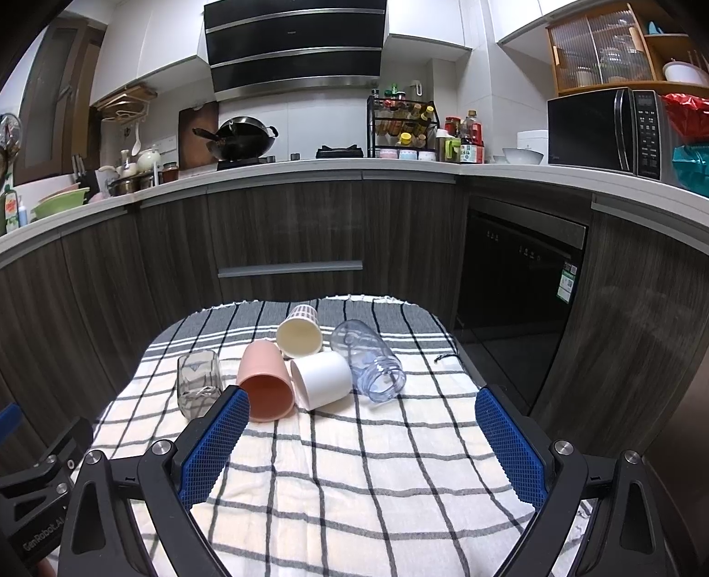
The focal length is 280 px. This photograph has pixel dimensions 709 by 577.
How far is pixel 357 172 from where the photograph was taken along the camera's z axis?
955 millimetres

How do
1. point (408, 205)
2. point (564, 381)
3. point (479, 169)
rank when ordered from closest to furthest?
1. point (564, 381)
2. point (479, 169)
3. point (408, 205)

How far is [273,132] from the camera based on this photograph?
3.554ft

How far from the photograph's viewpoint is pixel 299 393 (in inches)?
13.21

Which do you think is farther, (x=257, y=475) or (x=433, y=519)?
(x=257, y=475)

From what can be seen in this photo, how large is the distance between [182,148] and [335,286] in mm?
1263

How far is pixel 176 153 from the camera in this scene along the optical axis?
4.247 ft

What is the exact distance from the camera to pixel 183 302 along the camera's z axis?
1.088 m

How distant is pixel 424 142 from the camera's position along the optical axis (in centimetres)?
123.4

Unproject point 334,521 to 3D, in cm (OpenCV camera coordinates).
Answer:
(-2.0, 21.0, 19.1)

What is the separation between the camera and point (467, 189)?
3.171 ft

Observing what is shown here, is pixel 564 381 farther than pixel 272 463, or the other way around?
pixel 564 381

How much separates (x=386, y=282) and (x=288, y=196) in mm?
507

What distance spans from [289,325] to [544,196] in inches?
25.10

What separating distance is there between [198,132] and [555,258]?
1221 millimetres

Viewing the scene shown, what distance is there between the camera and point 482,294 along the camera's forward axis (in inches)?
36.67

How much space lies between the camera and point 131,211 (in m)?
0.890

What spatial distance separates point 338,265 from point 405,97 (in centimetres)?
99.4

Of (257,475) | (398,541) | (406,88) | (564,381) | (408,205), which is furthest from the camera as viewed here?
(406,88)

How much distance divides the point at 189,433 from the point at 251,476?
0.746ft

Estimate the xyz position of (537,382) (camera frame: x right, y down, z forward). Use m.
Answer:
(0.478, 0.239, 0.595)

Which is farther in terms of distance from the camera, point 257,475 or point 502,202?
point 502,202

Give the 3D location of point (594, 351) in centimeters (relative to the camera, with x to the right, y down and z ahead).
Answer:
(48.0, 11.6, 40.0)
